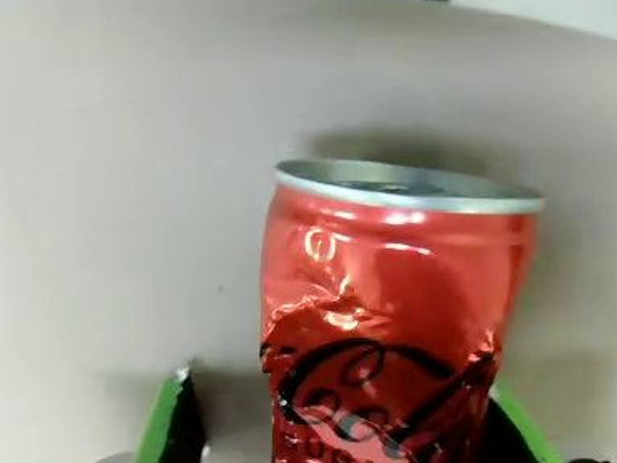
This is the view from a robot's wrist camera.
The range from the camera to the dented red can located at (x=391, y=366) is 0.093 metres.
Seen from the camera, the spot at pixel (x=209, y=428) lies at a depth of 0.154 metres.
The camera's distance to the spot at pixel (x=45, y=447) is greater than its distance to the spot at pixel (x=258, y=140) by 0.026 metres.
The additional distance from the camera to the spot at pixel (x=101, y=140), beyond the spot at pixel (x=348, y=337), is 0.046 metres.
